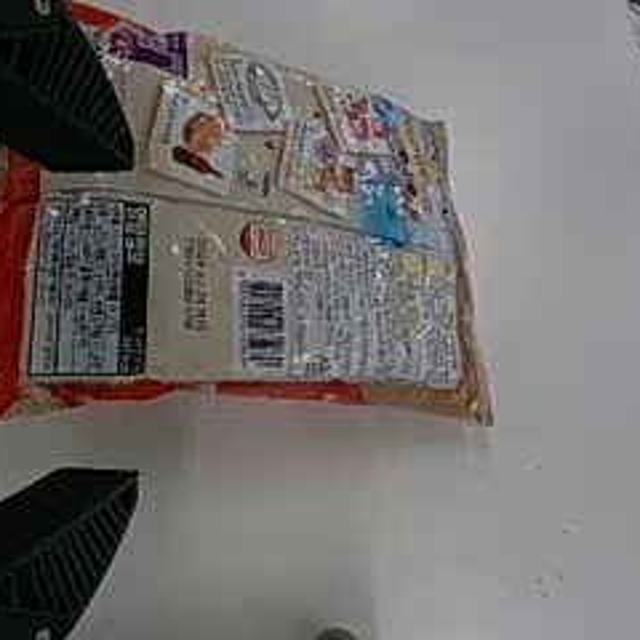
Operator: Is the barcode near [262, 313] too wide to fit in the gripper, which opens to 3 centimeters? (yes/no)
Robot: no
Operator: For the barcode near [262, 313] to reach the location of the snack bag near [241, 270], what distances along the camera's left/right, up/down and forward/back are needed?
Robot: left by 0.8 centimeters / up by 1.6 centimeters / back by 0.1 centimeters
